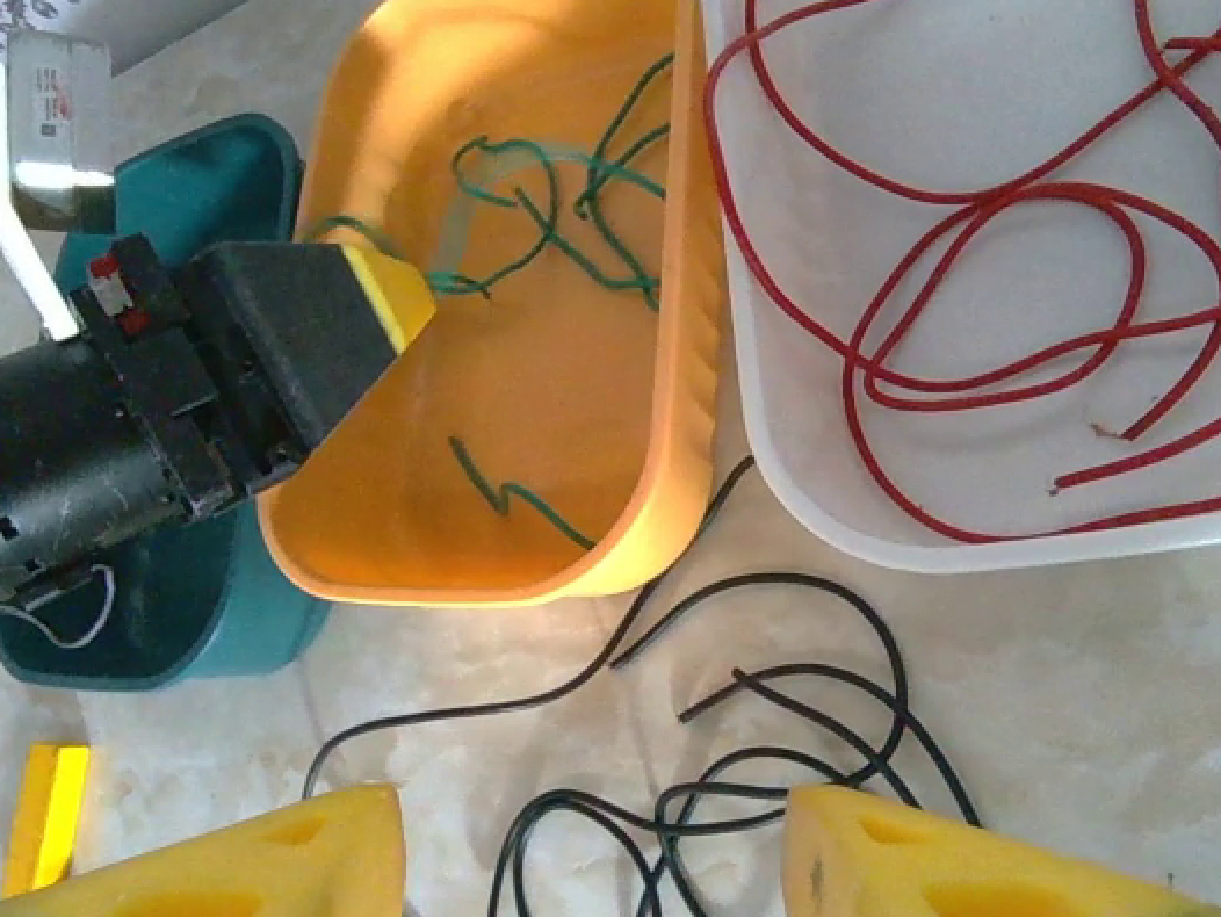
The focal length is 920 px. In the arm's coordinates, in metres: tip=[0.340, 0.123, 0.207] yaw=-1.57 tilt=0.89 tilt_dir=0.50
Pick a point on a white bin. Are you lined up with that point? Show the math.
White bin: at (797, 453)
Spot straight below the gripper: (944, 791)
Offset right in the picture ~ -0.019 m
Offset up in the picture ~ 0.087 m
Picture right, in the arm's axes = (cos(yaw), sin(yaw)) = (cos(-1.57), sin(-1.57)) = (0.001, -1.000)
Picture up, in the arm's axes = (-sin(yaw), cos(yaw)) = (1.000, 0.001)
Move = offset right * picture right + offset up * picture up = -0.019 * (0.001, -1.000) + 0.087 * (1.000, 0.001) = (0.087, 0.019) m
Goal = tip + move = (0.340, 0.123) + (0.087, 0.019) = (0.427, 0.142) m
Length of the move = sqrt(0.087**2 + 0.019**2) = 0.089 m
Lined up (within 0.02 m)? 0.089 >= 0.02, so no
